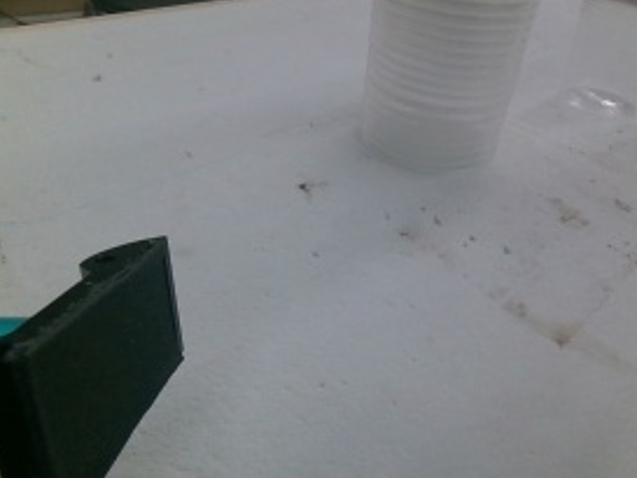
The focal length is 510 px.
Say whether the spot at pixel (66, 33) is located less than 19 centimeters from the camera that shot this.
nope
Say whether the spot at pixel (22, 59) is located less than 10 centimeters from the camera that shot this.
nope
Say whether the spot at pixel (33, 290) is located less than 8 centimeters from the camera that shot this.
nope
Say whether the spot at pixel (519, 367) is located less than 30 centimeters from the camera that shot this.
yep
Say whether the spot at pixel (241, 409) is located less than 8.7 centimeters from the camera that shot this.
nope
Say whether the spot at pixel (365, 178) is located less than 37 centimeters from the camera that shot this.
yep
